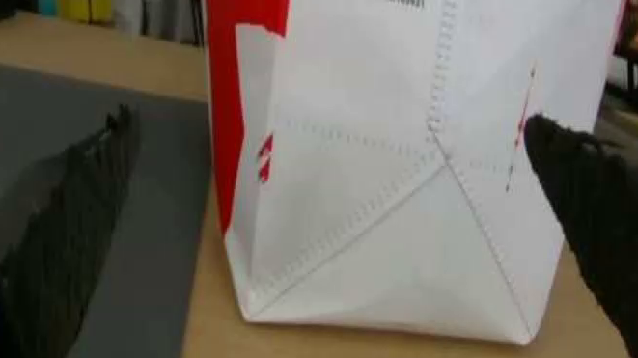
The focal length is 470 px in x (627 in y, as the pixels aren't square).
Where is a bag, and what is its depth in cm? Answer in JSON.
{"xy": [431, 68], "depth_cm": 25.4}
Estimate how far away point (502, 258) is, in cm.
27.7
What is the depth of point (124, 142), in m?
0.118
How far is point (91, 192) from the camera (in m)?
0.101
